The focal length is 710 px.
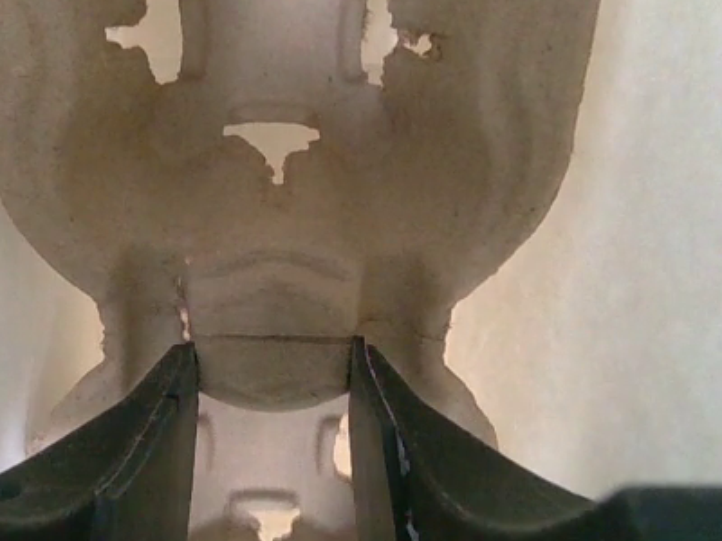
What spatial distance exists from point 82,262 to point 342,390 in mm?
62

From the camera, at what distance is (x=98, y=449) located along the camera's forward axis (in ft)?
0.28

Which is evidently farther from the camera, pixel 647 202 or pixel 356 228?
pixel 647 202

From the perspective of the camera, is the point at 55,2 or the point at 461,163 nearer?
the point at 55,2

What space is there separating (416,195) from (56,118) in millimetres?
75

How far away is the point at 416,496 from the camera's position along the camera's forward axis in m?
0.07

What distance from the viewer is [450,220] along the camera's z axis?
5.90 inches

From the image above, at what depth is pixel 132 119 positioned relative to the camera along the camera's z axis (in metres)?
0.14

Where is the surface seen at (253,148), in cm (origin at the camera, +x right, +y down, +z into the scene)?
(-2.4, -2.7, 15.7)

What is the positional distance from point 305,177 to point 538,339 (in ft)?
0.46

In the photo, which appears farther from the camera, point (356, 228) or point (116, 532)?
point (356, 228)

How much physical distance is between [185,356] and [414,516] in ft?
0.22

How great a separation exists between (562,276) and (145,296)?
0.16 meters

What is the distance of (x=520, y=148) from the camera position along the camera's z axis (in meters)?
0.14

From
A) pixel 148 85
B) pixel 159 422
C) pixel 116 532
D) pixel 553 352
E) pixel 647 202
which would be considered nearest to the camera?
pixel 116 532

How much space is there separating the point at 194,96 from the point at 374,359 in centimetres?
6.8

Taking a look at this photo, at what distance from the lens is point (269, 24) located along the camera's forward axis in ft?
0.48

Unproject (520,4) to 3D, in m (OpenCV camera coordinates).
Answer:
(0.029, -0.049, 0.134)

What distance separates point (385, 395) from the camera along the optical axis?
0.361 feet

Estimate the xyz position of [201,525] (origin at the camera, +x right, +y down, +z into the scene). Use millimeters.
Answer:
(-38, 61, 166)

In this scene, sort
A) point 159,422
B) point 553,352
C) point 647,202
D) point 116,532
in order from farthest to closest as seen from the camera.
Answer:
point 553,352
point 647,202
point 159,422
point 116,532

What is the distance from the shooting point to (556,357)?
10.68 inches

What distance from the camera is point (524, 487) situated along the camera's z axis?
0.08 meters
